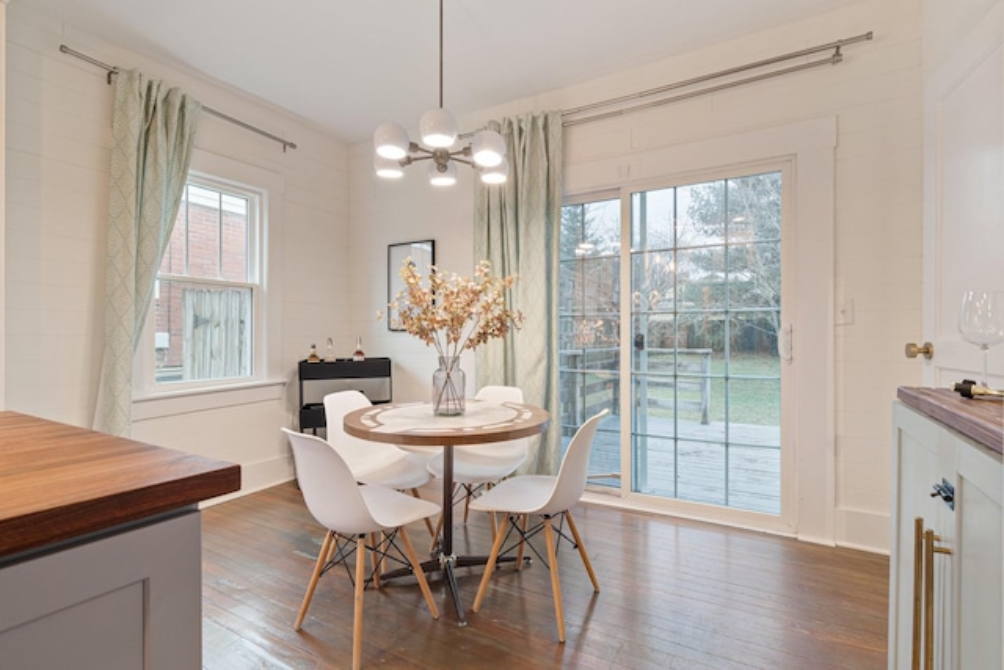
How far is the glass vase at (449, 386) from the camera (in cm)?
243.0
